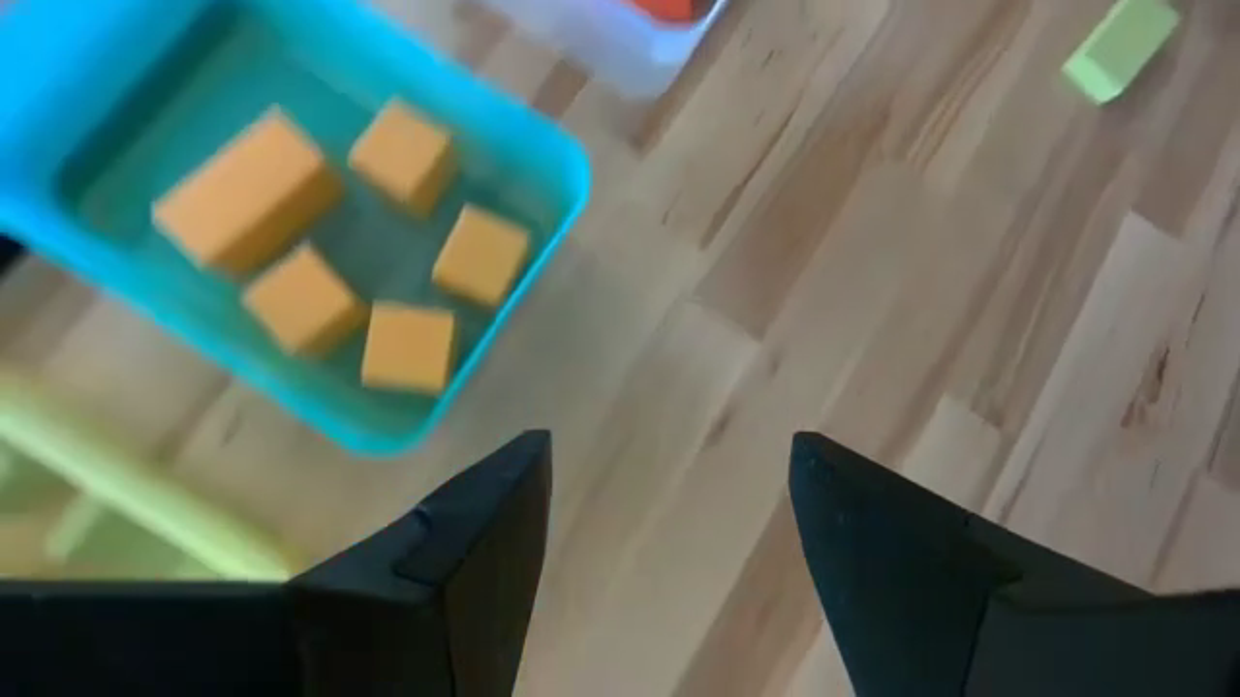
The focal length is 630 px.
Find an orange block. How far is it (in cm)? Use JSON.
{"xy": [303, 303], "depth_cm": 23.4}
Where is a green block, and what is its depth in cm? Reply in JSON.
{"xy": [1105, 66], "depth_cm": 32.3}
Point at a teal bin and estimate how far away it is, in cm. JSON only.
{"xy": [144, 78], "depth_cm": 24.8}
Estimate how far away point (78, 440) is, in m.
0.222
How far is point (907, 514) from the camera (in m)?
0.075
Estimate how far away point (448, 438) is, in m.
0.262
